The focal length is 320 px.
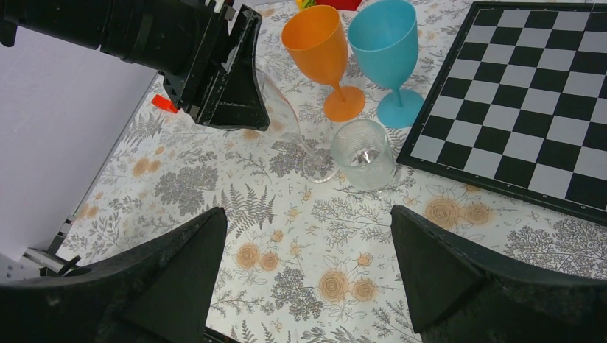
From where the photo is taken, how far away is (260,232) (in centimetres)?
50.5

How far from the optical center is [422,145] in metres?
0.441

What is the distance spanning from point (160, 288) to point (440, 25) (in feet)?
2.014

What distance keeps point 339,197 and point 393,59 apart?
0.209 meters

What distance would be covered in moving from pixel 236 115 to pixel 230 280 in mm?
299

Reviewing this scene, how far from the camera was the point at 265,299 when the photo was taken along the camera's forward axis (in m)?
0.452

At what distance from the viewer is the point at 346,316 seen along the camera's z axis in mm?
400

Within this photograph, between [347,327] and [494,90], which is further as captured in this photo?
[494,90]

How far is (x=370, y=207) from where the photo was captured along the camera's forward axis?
453mm

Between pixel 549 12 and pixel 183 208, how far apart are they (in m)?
0.669

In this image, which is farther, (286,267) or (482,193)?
(286,267)

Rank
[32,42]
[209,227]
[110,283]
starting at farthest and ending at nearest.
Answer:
[32,42] > [209,227] > [110,283]

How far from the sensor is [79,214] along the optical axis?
2.331 ft

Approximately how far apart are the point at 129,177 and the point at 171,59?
544 millimetres

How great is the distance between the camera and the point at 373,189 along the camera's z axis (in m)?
0.431

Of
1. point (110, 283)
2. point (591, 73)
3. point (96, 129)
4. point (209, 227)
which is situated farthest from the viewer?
point (96, 129)

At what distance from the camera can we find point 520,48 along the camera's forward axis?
44.8cm

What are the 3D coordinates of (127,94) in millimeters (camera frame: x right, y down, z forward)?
(-481, -210, 874)

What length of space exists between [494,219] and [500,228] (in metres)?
0.012

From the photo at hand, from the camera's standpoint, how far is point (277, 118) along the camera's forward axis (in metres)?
0.357

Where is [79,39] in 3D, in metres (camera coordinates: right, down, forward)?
(-0.145, -0.086, 0.208)

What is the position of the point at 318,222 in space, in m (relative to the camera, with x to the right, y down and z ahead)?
(0.023, 0.076, 0.473)

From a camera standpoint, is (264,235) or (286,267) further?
(264,235)
